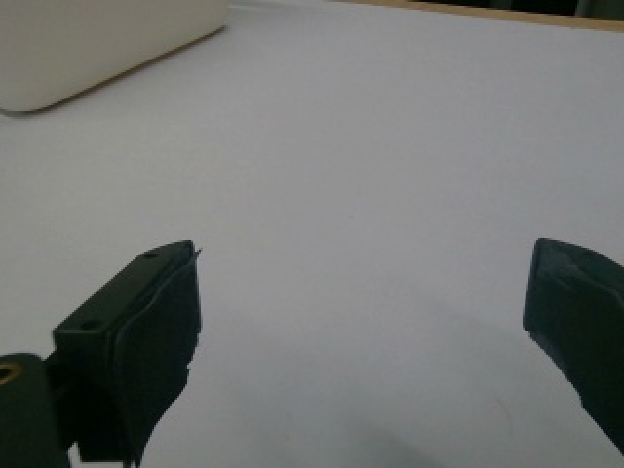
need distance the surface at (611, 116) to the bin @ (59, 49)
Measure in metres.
roughly 0.382 metres
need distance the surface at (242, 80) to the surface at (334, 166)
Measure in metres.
roughly 0.149 metres
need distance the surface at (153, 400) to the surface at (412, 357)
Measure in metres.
roughly 0.099 metres
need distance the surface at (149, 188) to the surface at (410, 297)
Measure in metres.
roughly 0.159 metres
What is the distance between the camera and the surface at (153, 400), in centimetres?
Approximately 7.5 centimetres.
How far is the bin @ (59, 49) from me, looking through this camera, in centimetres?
About 31.7 centimetres from the camera.
